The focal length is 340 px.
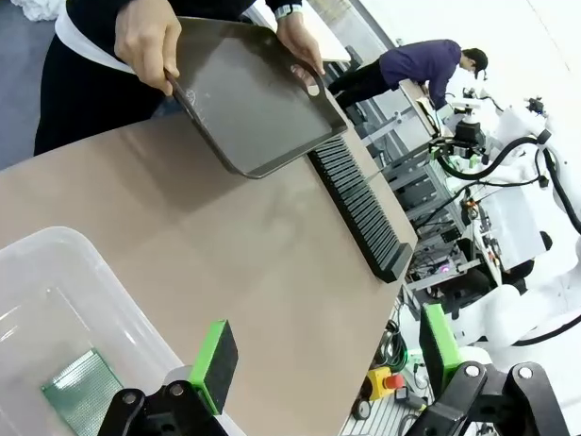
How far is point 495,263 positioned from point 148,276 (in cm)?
304.2

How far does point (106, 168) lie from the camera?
1.510ft

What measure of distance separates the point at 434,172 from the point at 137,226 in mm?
3196

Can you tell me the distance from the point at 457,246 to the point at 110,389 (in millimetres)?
3346

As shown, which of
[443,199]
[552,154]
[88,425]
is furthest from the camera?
[443,199]

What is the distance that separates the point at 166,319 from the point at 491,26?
483.1 centimetres

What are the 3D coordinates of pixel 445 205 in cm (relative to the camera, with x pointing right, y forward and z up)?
(147.9, 304.2, 12.8)

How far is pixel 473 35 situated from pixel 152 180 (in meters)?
4.602

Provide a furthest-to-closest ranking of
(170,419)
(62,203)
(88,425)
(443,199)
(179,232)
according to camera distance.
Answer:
1. (443,199)
2. (179,232)
3. (62,203)
4. (88,425)
5. (170,419)

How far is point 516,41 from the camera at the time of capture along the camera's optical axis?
332.7 cm

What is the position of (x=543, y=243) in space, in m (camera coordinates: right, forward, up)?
(2.064, 2.252, -0.188)

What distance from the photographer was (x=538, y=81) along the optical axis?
3376mm

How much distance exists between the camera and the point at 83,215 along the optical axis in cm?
39.8

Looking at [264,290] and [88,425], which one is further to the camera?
[264,290]

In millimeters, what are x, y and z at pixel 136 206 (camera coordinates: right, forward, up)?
(-235, 486, 19)

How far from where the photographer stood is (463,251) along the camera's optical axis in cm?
304.9

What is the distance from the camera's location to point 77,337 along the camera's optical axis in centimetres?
31.9

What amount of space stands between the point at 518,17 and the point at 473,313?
4.388 metres

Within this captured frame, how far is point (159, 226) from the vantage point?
20.09 inches

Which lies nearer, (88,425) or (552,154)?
(88,425)

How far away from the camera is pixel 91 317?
34.4 cm

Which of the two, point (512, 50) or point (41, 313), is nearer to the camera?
point (41, 313)

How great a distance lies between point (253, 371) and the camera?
53.0 cm
